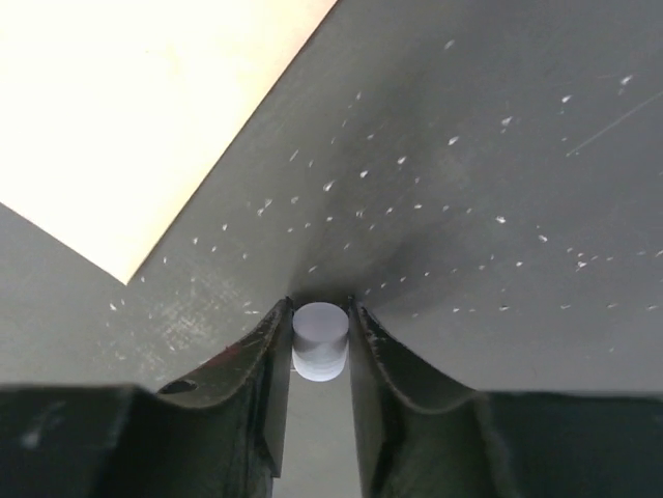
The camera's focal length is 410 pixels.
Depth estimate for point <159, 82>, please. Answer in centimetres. Approximately 11.3 cm
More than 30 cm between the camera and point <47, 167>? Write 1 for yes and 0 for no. 0
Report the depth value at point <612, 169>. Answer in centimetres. Approximately 11.7 cm
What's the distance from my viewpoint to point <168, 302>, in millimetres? Approximately 158 mm
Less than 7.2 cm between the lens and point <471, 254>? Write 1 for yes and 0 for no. 0
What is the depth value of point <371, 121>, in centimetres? Approximately 11.5 cm
